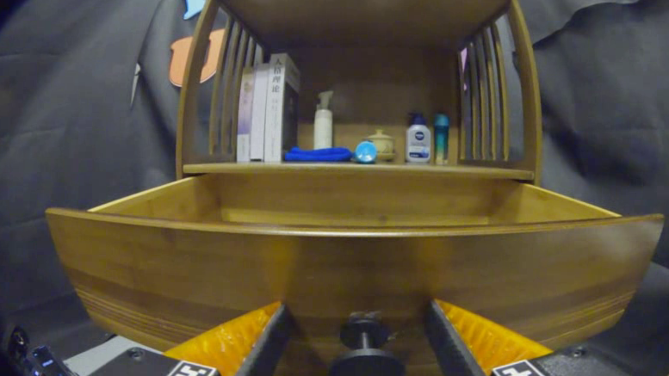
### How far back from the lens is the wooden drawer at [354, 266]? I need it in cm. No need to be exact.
13 centimeters

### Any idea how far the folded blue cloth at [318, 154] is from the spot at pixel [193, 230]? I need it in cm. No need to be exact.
46 centimeters

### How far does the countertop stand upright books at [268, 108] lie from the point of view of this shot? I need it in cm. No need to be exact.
56 centimeters

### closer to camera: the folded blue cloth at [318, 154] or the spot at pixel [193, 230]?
the spot at pixel [193, 230]

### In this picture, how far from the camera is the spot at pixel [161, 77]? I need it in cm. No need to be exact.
101 centimeters

